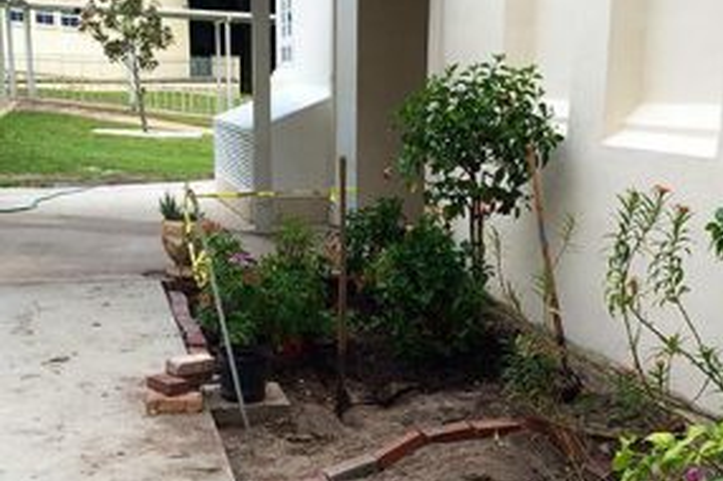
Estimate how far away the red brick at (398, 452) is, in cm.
478.9
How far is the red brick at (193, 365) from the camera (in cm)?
535.2
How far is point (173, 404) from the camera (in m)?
5.090
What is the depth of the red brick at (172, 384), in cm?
521.5
